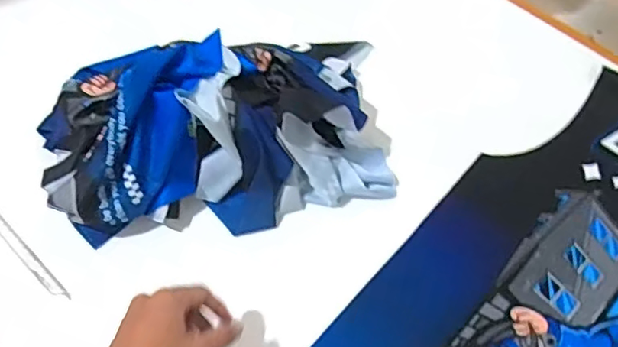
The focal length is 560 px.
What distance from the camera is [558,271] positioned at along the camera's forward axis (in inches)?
24.18

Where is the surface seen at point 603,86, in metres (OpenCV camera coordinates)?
(0.391, -0.115, 0.729)

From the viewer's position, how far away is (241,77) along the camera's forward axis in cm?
61.5

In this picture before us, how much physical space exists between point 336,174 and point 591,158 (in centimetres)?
32.5

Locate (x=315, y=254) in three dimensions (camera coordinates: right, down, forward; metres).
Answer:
(0.008, 0.090, 0.624)

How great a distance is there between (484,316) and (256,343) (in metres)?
0.241

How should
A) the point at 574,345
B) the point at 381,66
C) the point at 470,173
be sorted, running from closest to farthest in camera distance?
the point at 574,345 < the point at 470,173 < the point at 381,66

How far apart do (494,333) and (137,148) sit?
0.417 m

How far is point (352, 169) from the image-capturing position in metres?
0.649

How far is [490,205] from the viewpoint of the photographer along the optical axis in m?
0.642

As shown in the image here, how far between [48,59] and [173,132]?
0.417m

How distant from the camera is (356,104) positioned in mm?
663

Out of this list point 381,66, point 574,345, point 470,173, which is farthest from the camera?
point 381,66

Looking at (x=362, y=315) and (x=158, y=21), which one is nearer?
(x=362, y=315)

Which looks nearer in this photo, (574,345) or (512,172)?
(574,345)

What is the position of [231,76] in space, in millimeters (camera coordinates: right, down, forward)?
(-84, -106, 608)

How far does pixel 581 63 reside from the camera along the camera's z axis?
772 millimetres

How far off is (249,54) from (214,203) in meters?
0.178

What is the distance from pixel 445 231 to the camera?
0.621 meters

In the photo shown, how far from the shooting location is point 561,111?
71.9 centimetres

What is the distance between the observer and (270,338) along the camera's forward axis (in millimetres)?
578

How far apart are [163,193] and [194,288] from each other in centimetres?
14.6

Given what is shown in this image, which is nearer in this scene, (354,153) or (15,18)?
(354,153)
